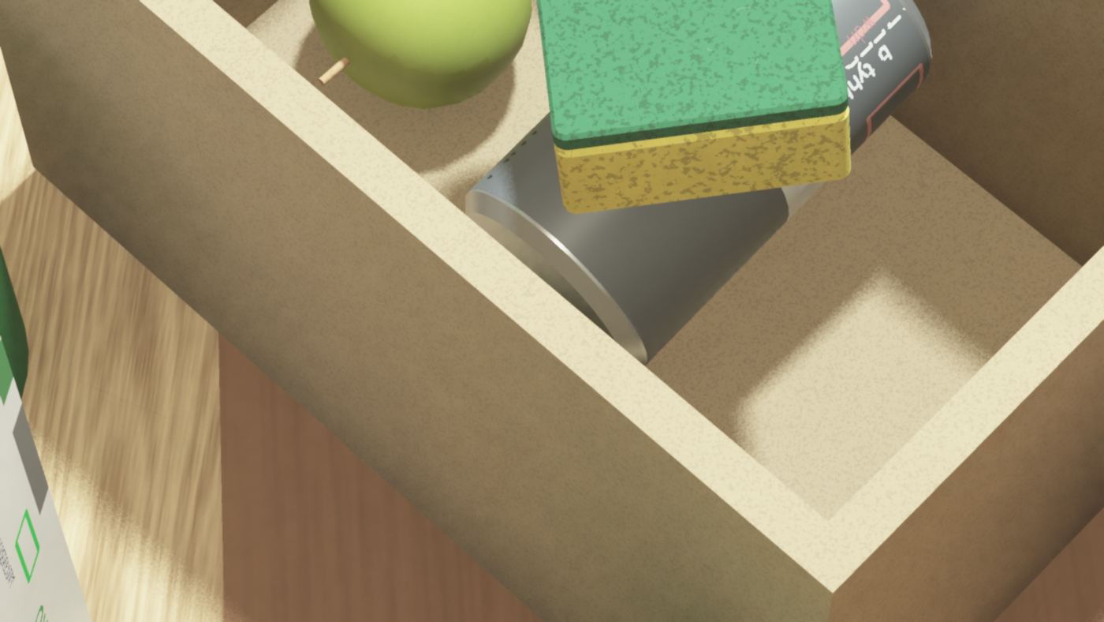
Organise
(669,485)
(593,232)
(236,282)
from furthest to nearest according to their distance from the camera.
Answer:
(236,282) > (593,232) > (669,485)

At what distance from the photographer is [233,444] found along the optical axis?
960 mm

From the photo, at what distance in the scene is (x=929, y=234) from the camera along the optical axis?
98.8 cm

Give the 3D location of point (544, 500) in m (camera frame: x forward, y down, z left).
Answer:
(0.862, 0.048, 0.002)

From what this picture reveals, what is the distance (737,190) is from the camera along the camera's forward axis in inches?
33.38

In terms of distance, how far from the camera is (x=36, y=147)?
3.229 ft

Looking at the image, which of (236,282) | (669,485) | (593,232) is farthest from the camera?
(236,282)

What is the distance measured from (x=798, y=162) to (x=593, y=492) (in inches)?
3.81

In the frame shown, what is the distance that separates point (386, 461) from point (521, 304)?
163 mm

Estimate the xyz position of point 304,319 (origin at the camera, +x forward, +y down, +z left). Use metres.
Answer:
(0.906, 0.002, 0.066)

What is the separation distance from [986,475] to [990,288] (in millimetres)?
186

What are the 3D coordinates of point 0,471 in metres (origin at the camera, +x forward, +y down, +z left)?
(0.797, 0.038, 0.130)

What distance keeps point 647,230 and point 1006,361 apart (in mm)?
126

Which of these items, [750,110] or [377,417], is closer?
[750,110]

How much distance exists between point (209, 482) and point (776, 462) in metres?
0.161

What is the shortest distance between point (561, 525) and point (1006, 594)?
137mm

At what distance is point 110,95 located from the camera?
89.8 cm

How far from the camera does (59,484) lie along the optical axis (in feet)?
3.140

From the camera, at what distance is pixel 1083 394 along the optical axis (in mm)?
826

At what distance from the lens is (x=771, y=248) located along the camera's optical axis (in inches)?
38.80

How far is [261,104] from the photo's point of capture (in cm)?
81.4

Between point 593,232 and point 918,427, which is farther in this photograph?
point 918,427

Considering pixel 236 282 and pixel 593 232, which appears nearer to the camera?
pixel 593 232
